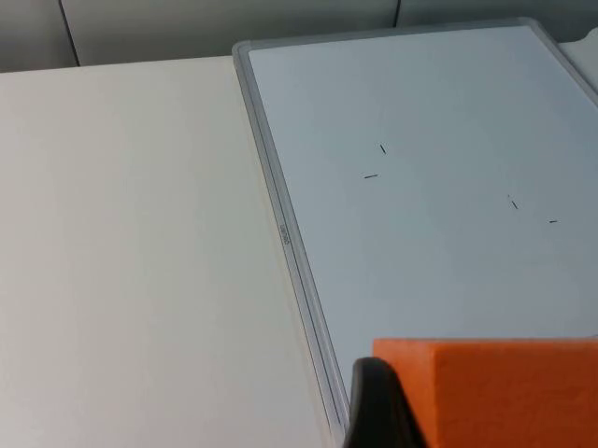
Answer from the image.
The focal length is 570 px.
depth separation the orange cube at (504,391) to the whiteboard at (420,186):
45.4 centimetres.
depth separation the point at (381,312) to the point at (84,38):
21.4 centimetres.
depth separation the point at (479,386) to the point at (421,287):
38.3 centimetres.
depth separation the point at (167,357) to the point at (165,226):
7.7 centimetres.
estimated depth of the point at (576,49):
71.6 centimetres.
est. distance the whiteboard at (420,186) to the orange cube at (504,391):
46.7 centimetres.
straight-line distance the point at (167,357) to the point at (381,312):
16.9 centimetres.
